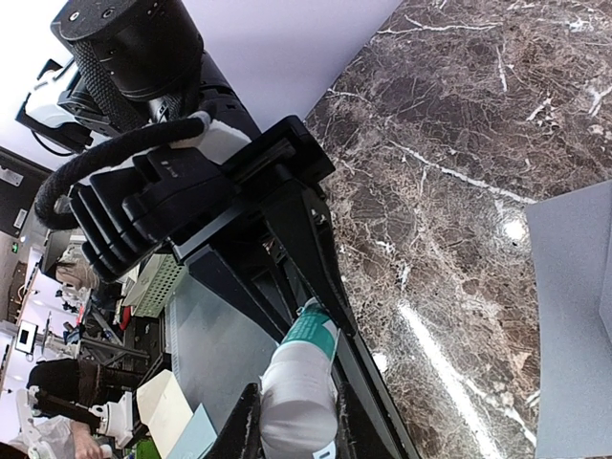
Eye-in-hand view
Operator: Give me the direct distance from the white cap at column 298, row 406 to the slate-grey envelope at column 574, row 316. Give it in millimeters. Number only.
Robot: 240
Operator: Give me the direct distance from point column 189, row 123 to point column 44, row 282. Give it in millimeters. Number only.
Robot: 4206
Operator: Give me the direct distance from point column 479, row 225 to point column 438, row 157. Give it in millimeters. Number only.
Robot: 107
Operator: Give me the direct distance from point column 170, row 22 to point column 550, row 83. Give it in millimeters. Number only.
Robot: 366
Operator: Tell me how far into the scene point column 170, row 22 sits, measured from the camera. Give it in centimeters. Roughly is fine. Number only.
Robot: 12
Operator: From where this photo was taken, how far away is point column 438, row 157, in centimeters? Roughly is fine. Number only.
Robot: 36
